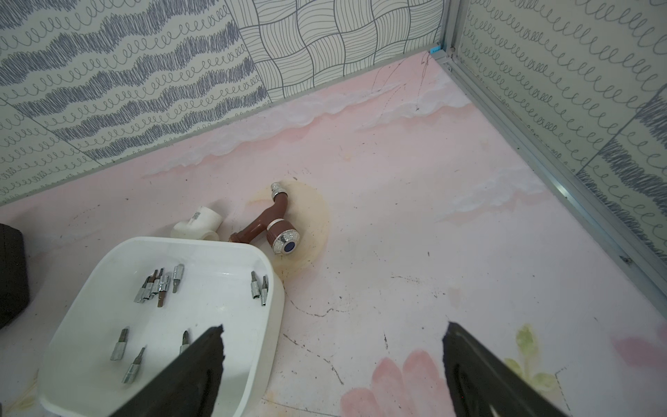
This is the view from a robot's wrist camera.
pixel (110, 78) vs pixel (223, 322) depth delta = 12 centimetres
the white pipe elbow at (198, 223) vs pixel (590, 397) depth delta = 13 centimetres
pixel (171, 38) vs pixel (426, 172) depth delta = 5 centimetres
